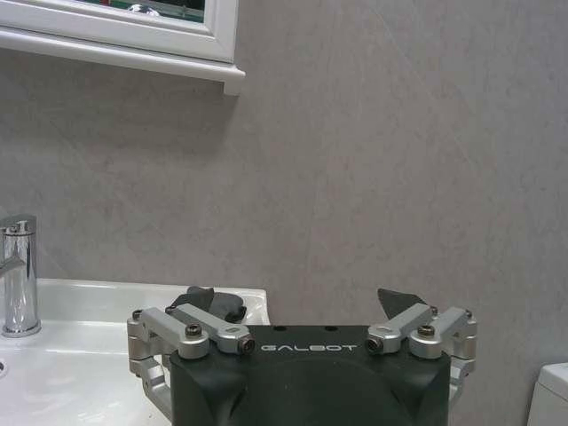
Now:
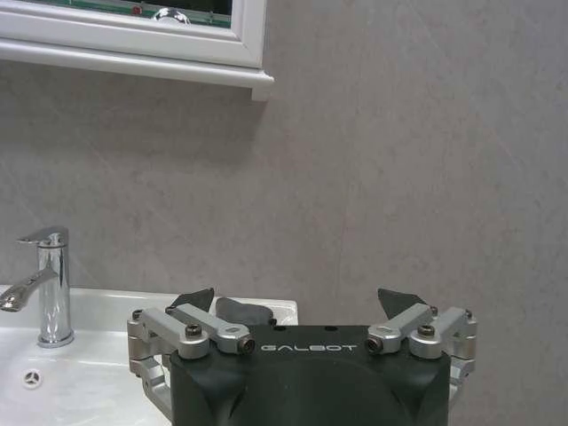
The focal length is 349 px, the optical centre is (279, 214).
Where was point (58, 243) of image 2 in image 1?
[25, 231]
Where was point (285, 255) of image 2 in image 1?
[255, 245]
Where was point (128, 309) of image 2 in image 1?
[97, 299]
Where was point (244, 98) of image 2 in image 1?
[216, 92]
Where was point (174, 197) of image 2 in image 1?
[145, 188]
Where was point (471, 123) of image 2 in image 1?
[431, 123]
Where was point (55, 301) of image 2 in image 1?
[21, 291]
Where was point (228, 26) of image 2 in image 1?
[201, 20]
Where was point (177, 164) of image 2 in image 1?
[148, 155]
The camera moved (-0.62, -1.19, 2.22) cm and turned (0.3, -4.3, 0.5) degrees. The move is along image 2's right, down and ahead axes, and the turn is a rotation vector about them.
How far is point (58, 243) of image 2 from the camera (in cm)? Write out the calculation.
Match in image 1: (25, 231)
Lens distortion: small
Corrected for the turn = (25, 231) rotated by (-0.3, 4.3, -0.5) degrees = (63, 234)
Shift in y = 234 - 243 = -9 px, too small to triangulate
Depth by eye ≈ 52.4 cm
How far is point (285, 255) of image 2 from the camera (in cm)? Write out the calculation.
Match in image 1: (255, 245)
Lens distortion: small
Corrected for the turn = (255, 245) rotated by (-0.3, 4.3, -0.5) degrees = (282, 247)
Shift in y = 247 - 255 = -8 px, too small to triangulate
Depth by eye ≈ 67.5 cm
